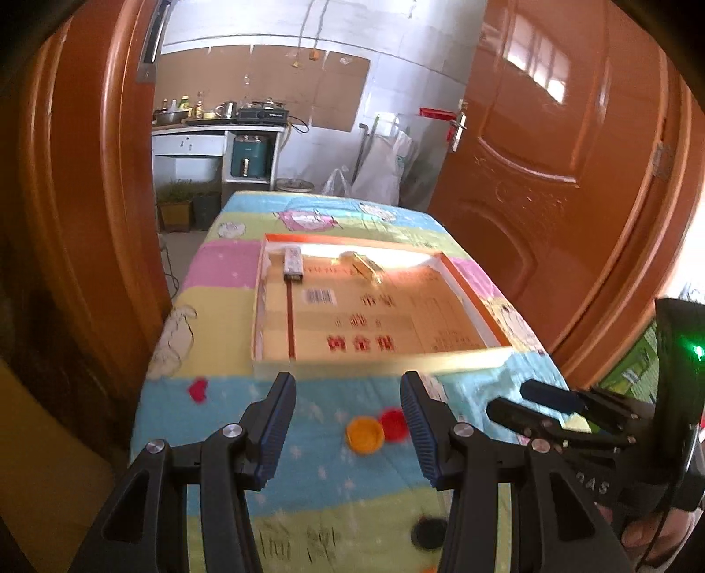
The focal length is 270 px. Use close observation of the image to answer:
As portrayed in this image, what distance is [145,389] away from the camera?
7.25 inches

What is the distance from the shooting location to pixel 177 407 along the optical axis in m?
0.18

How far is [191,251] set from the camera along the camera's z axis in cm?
143.1

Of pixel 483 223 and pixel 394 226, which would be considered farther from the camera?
pixel 483 223

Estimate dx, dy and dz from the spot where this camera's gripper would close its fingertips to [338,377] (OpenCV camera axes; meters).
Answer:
(-0.010, 0.029, 0.117)

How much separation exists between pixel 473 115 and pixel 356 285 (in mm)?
965

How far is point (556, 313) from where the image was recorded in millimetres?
559

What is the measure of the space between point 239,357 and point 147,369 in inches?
3.79

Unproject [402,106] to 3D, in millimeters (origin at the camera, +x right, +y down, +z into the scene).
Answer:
(423, -1619, 1693)

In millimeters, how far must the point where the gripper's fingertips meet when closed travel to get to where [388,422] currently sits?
115

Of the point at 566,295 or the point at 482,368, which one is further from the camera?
the point at 566,295

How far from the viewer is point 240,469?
6.3cm

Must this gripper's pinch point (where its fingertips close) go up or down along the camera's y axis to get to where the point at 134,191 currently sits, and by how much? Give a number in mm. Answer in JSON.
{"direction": "up", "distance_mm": 132}

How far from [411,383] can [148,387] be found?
226 mm

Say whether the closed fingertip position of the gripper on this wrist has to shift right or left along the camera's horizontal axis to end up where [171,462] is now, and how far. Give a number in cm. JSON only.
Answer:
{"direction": "left", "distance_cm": 5.5}

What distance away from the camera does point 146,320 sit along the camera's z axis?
212mm

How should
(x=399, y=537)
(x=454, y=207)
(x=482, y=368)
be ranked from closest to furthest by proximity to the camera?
(x=399, y=537) < (x=482, y=368) < (x=454, y=207)

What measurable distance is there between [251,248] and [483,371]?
0.37m

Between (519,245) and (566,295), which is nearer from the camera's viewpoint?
(566,295)

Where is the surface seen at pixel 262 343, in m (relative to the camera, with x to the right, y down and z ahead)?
(-0.087, 0.035, 0.258)

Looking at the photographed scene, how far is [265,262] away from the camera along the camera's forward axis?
0.35m

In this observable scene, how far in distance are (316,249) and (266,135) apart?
1463mm

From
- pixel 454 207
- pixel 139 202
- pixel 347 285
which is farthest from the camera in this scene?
pixel 454 207

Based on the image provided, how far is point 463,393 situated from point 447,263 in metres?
0.24

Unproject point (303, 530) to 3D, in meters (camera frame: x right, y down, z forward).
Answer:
(-0.033, 0.156, 0.141)

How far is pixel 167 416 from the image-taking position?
17.5cm

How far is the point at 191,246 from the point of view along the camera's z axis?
146.9cm
